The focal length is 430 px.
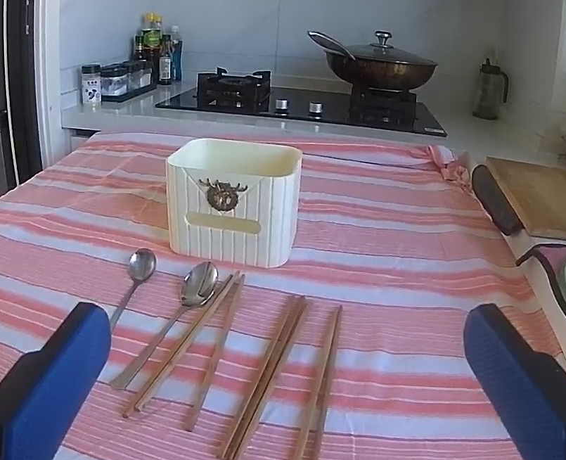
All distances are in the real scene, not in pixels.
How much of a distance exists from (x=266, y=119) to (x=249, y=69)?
543mm

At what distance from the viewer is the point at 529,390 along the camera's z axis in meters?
0.08

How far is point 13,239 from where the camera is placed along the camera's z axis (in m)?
0.54

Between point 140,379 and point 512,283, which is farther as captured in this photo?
point 512,283

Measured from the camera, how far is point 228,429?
325mm

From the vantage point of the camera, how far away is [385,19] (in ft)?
4.26

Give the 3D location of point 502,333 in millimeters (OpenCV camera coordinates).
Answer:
(54, 27, 95)

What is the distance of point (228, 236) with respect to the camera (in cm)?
53.3

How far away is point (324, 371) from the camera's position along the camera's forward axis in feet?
1.29

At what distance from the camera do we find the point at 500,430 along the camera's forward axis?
31.8 cm

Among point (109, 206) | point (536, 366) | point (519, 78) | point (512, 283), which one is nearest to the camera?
point (536, 366)

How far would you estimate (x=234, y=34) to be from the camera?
140.3 cm

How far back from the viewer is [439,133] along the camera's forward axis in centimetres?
97.9

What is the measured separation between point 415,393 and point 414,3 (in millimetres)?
1304

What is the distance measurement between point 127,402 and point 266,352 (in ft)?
0.47

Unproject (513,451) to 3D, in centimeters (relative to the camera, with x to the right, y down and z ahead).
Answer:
(19.3, 19.5, 29.6)

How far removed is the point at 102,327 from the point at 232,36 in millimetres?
1487

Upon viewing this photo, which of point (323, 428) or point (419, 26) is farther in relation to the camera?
point (419, 26)

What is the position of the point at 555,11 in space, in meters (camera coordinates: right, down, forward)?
(0.679, -0.515, 0.807)

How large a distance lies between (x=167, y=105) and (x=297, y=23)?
1.944 feet

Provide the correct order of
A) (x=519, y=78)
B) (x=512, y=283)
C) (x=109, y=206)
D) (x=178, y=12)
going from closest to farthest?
1. (x=512, y=283)
2. (x=109, y=206)
3. (x=519, y=78)
4. (x=178, y=12)

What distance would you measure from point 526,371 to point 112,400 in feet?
1.13

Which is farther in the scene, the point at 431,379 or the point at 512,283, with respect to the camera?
the point at 512,283
